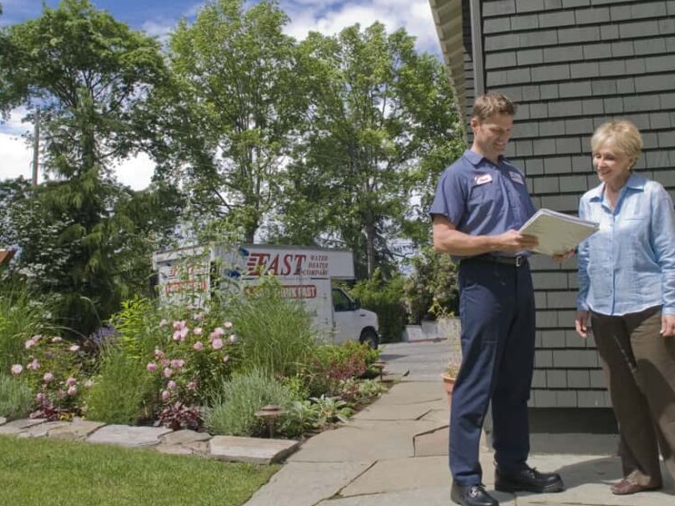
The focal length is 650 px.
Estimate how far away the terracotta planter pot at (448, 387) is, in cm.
482.8
